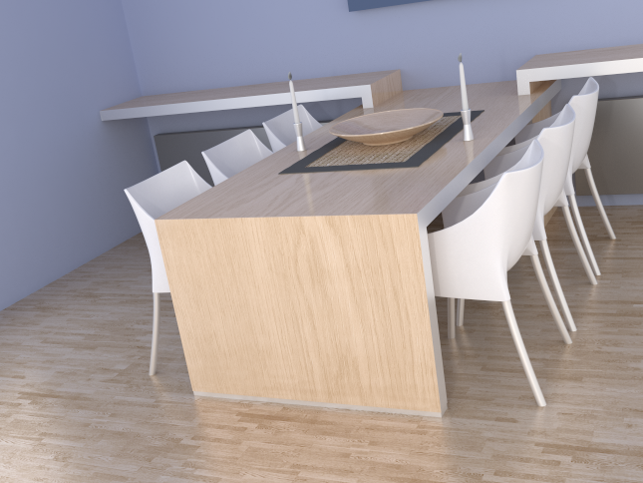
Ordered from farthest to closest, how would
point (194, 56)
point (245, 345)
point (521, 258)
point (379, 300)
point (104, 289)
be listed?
point (194, 56) → point (104, 289) → point (521, 258) → point (245, 345) → point (379, 300)

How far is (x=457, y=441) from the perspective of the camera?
110 inches

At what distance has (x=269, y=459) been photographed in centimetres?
287

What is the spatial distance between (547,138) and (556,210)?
171cm

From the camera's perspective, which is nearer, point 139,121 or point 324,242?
point 324,242

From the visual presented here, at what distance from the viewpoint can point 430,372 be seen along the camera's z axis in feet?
9.59

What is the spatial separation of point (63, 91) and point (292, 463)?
3.21m

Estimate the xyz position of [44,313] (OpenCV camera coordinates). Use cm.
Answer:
(-146, 38, 459)

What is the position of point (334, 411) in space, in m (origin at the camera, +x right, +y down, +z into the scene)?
(0.05, 0.60, 3.11)

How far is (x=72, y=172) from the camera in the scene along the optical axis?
526cm

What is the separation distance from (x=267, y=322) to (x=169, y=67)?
3050mm

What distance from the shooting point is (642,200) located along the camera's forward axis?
477 cm

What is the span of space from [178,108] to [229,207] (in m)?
2.21

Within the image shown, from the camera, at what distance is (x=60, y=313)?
4.55m

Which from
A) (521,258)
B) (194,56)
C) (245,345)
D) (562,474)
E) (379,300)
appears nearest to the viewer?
(562,474)

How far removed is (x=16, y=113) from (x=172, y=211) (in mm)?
2054

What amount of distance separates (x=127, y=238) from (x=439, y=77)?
224 centimetres

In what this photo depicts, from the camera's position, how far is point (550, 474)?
256 centimetres

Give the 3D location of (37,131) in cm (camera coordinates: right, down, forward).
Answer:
(-162, -63, 501)

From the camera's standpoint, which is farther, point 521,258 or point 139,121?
point 139,121

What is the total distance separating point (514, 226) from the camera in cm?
287

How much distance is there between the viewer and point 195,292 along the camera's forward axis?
3.22m

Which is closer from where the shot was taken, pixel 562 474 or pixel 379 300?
pixel 562 474
